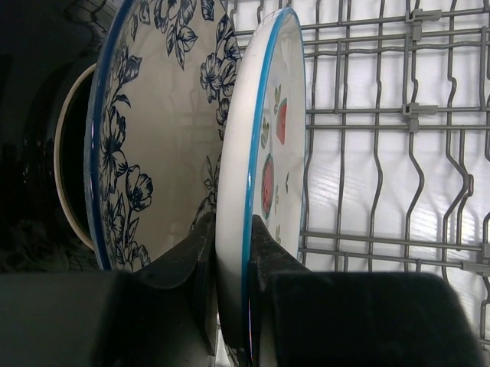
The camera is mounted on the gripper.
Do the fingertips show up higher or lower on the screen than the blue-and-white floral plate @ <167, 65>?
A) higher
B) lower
B
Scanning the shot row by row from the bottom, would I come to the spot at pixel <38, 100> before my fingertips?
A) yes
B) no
B
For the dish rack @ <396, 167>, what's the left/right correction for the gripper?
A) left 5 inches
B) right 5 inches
B
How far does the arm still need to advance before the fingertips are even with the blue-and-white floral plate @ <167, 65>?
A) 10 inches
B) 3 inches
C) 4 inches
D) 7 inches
B
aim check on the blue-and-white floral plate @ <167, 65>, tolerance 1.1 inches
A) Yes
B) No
B
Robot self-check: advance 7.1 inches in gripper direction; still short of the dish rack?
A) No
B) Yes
A
